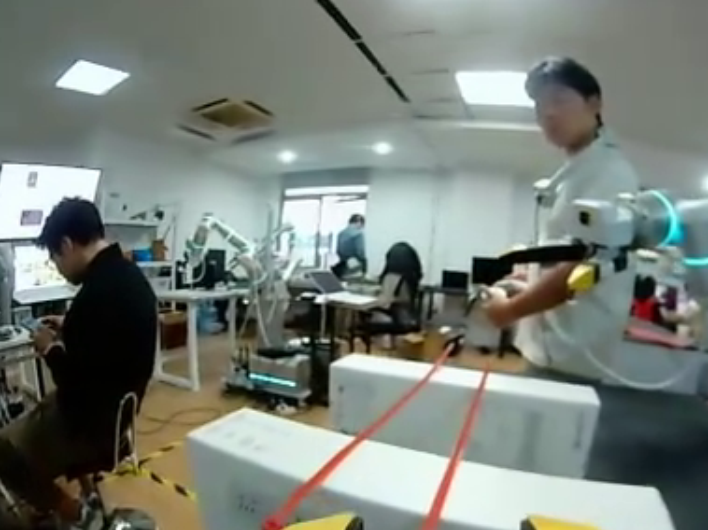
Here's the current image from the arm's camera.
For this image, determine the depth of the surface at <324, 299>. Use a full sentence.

The surface at <324, 299> has a depth from the camera of 2.572 m.

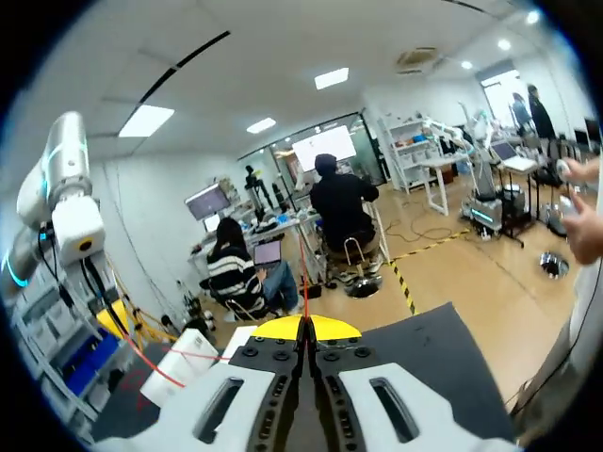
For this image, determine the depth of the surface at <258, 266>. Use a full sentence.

The surface at <258, 266> has a depth from the camera of 1.723 m.

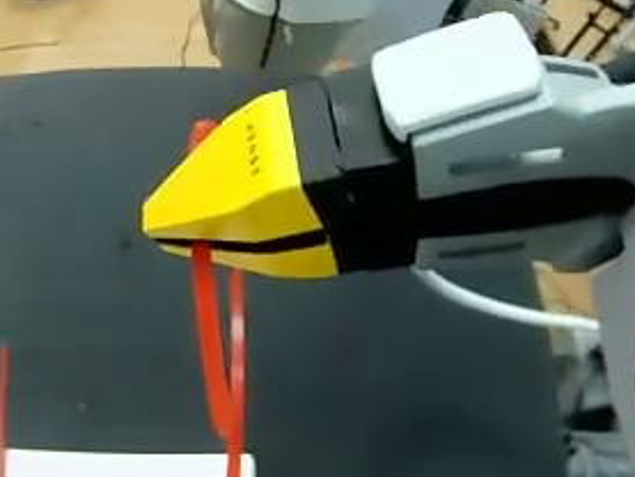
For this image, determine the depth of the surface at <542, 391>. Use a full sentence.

The surface at <542, 391> has a depth from the camera of 0.516 m.

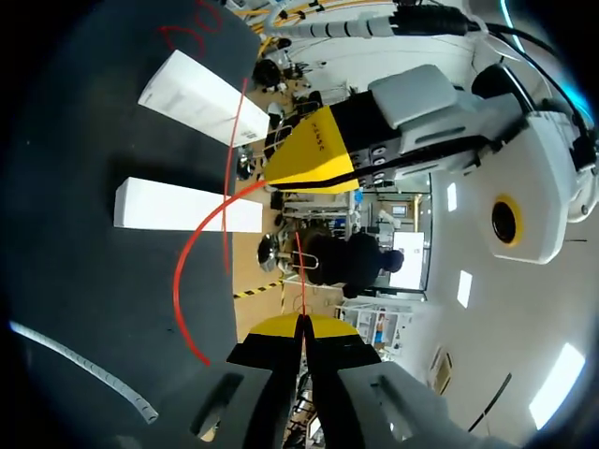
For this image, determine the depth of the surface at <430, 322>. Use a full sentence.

The surface at <430, 322> has a depth from the camera of 3.496 m.

